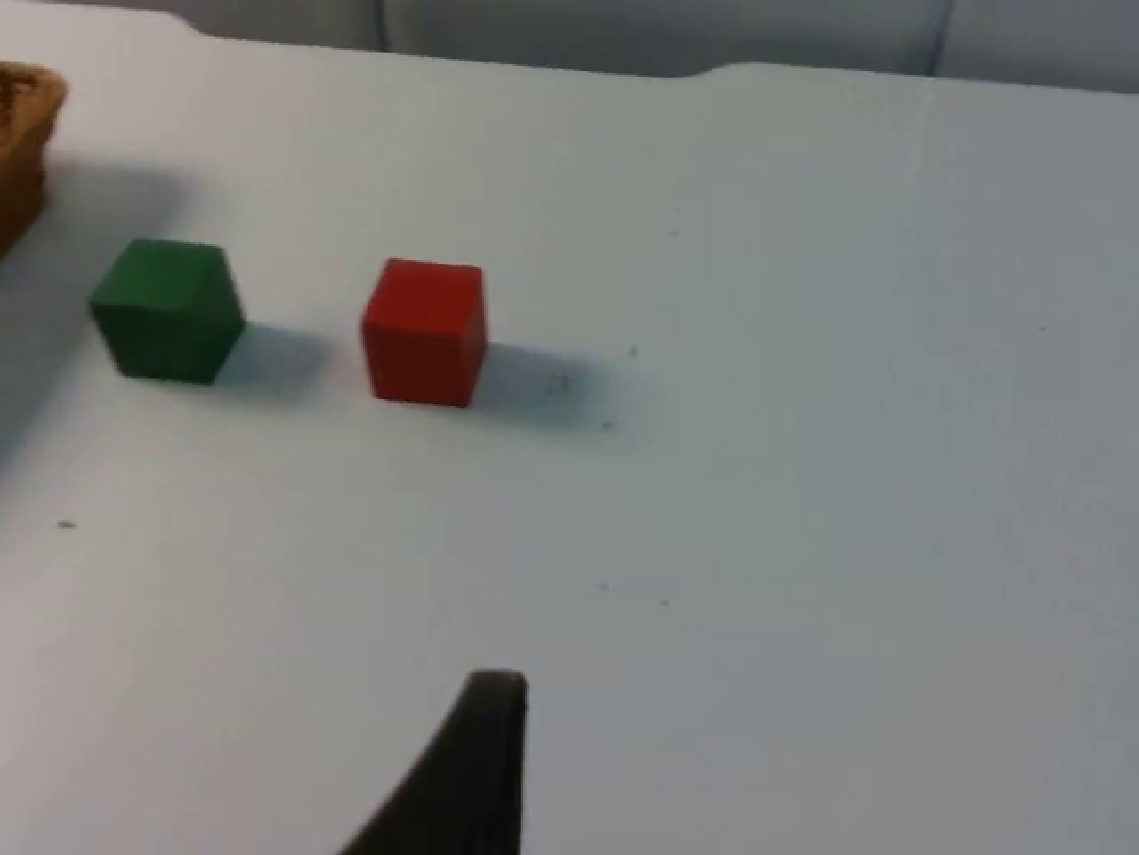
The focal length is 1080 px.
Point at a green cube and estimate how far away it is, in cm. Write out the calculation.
Position in the image: (169, 312)
Endpoints: (89, 303), (245, 317)
Span in pixels = sqrt((245 - 89)^2 + (317 - 303)^2) = 157 px
True span ≈ 7.8 cm
Depth = focal length * true span / span in pixels = 1080 * 7.8 / 157 = 53.7 cm
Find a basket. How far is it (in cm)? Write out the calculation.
Position in the image: (27, 134)
Endpoints: (33, 65), (33, 223)
Span in pixels = 223 - 65 = 158 px
True span ≈ 9.1 cm
Depth = focal length * true span / span in pixels = 1080 * 9.1 / 158 = 62.2 cm
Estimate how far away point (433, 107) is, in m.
0.727
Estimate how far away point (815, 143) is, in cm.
69.2
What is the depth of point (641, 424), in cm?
53.2
